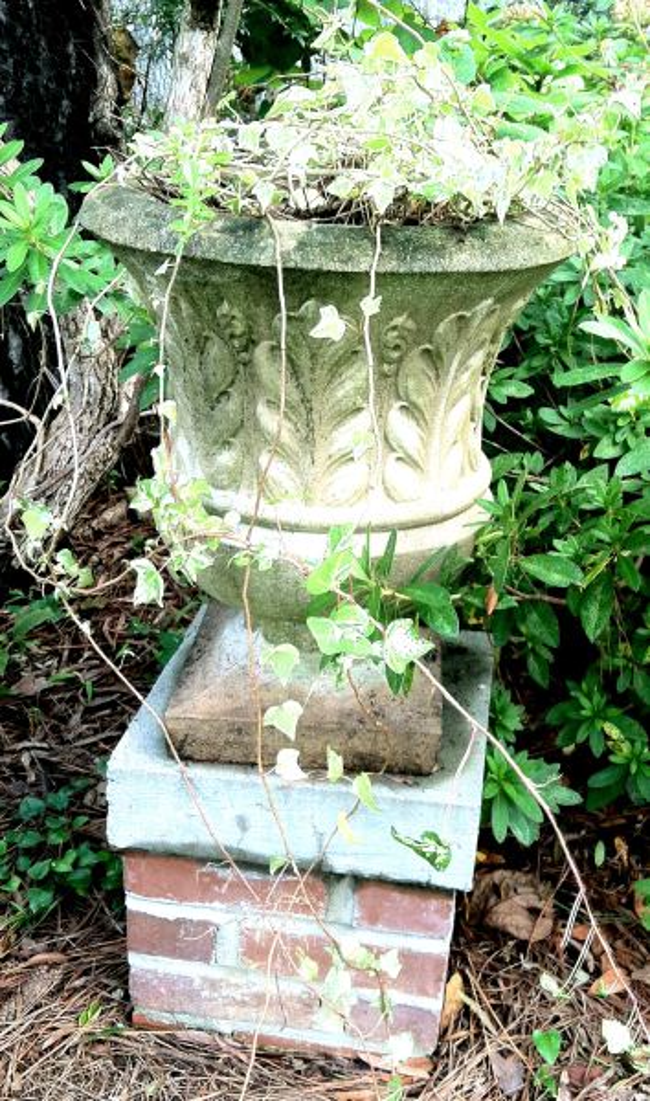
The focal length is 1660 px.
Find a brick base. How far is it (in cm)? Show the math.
Position in the image: (287, 956)
Edge pixels: (129, 934), (445, 975)
Size in the image = √((445 - 129)² + (975 - 934)²) = 319 px
Real size ≈ 31.2 cm
Distance from the camera = focal length · real size / size in the image = 1660 · 31.2 / 319 = 162.4 cm
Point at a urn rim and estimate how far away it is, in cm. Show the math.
Position in the image: (325, 239)
Edge pixels: (79, 221), (571, 254)
Size in the image = √((571 - 79)² + (254 - 221)²) = 493 px
Real size ≈ 40.5 cm
Distance from the camera = focal length · real size / size in the image = 1660 · 40.5 / 493 = 136.4 cm
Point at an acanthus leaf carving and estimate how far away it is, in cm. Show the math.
Position in the image: (441, 404)
Edge pixels: (406, 500), (489, 300)
Size in the image = √((489 - 406)² + (500 - 300)²) = 217 px
Real size ≈ 19.4 cm
Distance from the camera = focal length · real size / size in the image = 1660 · 19.4 / 217 = 148.4 cm
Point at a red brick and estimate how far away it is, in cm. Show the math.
Position in the image: (322, 953)
Edge pixels: (243, 944), (443, 978)
Size in the image = √((443 - 243)² + (978 - 944)²) = 203 px
Real size ≈ 19.8 cm
Distance from the camera = focal length · real size / size in the image = 1660 · 19.8 / 203 = 161.9 cm
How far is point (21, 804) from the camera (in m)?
1.916
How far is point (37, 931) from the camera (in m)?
1.784
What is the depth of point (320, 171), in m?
1.401
